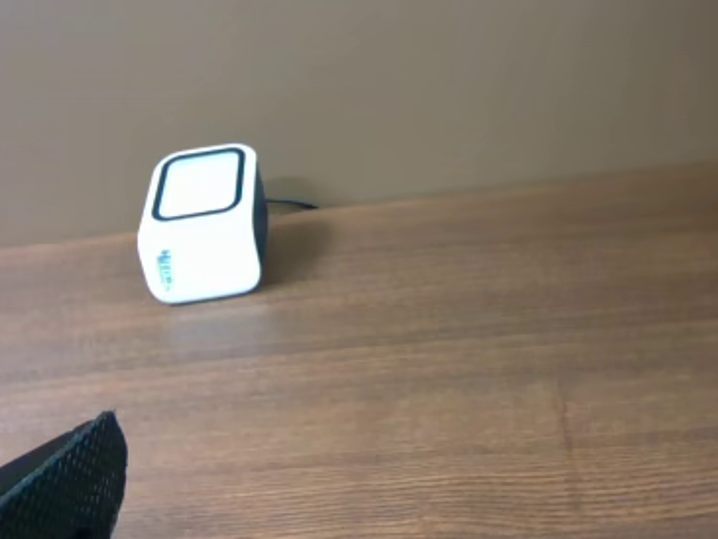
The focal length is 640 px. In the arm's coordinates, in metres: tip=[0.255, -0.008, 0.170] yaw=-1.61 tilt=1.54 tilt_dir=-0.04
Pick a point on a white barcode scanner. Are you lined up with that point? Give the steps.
White barcode scanner: at (205, 213)
Going straight down, the gripper lands: below the image
Error right in the image ≈ -0.193 m
Error up in the image ≈ 0.376 m
Image right, in the arm's axes = (cos(yaw), sin(yaw)) = (cos(-1.61), sin(-1.61)) = (-0.039, -0.999)
Image up, in the arm's axes = (-sin(yaw), cos(yaw)) = (0.999, -0.039)
Move = error right · image right + error up · image up = -0.193 · (-0.039, -0.999) + 0.376 · (0.999, -0.039) = (0.383, 0.178) m
Target = tip + move = (0.255, -0.008) + (0.383, 0.178) = (0.638, 0.170) m
Length of the move = √(0.383² + 0.178²) = 0.422 m
Lined up (within 0.02 m)? 0.422 ≥ 0.02, so no
